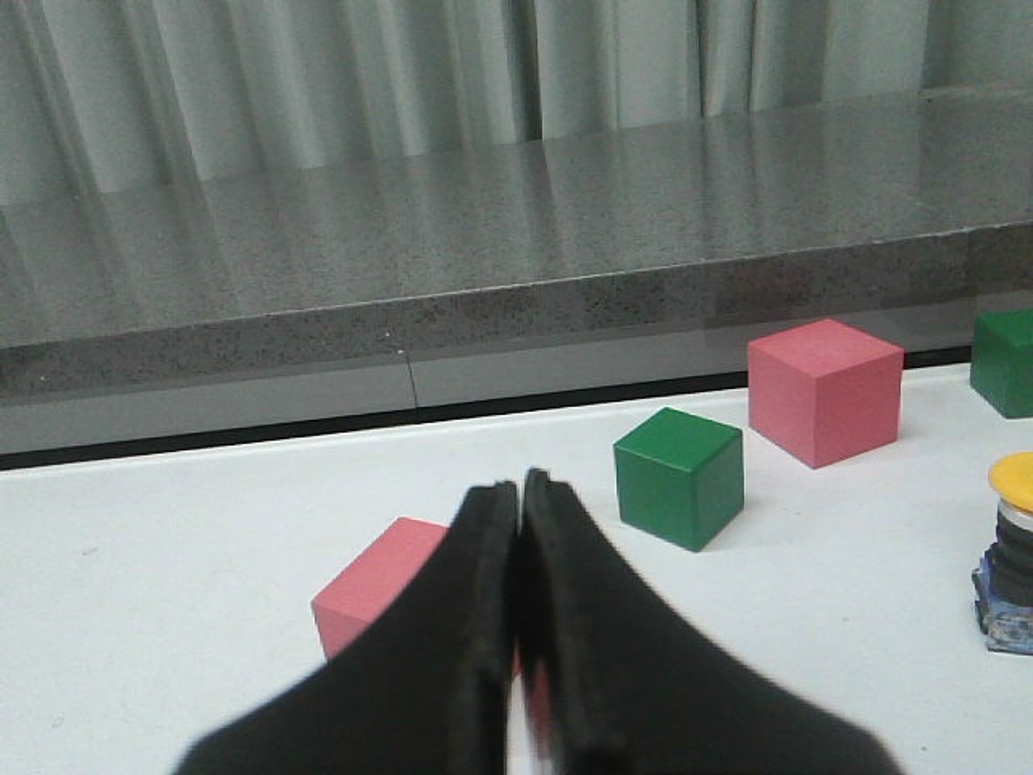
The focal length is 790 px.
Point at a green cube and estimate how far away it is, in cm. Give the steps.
Pixel: (680, 460)
Edge pixels: (615, 459), (742, 497)
Size in pixels = √((742 - 615)² + (497 - 459)²) = 133 px
Physical size ≈ 7.2 cm
Depth = focal length · physical size / size in pixels = 790 · 7.2 / 133 = 42.8 cm
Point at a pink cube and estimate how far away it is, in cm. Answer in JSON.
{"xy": [823, 378], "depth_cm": 43.5}
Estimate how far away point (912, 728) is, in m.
0.298
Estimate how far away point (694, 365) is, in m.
0.557
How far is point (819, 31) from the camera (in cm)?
111.4
